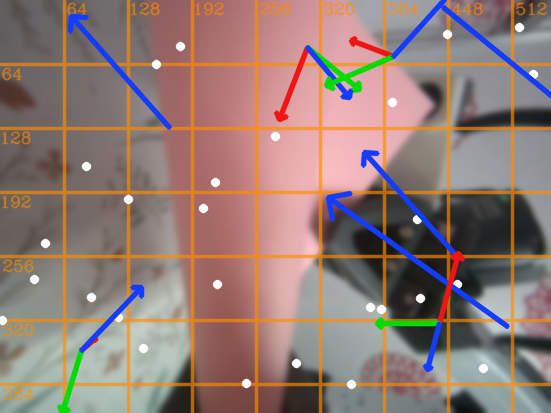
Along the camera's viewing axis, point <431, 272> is 0.163 m out.
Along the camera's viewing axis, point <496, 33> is 0.597 m out.
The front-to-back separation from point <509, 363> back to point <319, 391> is 0.190 m.
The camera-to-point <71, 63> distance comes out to 0.087 m.
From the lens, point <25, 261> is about 0.081 m away.
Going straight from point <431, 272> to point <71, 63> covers 0.222 m.
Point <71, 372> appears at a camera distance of 0.106 m.
